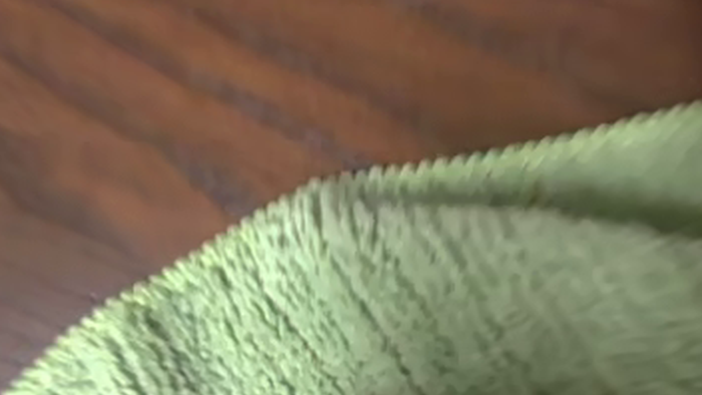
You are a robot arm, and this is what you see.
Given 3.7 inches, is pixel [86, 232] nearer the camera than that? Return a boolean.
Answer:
False
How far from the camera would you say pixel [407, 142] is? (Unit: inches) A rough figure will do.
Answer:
4 inches.
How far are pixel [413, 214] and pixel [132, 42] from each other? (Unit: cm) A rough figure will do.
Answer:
6 centimeters.
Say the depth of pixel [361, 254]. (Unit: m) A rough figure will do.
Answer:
0.11 meters.
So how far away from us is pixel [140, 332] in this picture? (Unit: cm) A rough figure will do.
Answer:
11 centimeters.
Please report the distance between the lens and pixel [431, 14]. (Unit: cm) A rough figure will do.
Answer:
12 centimeters.
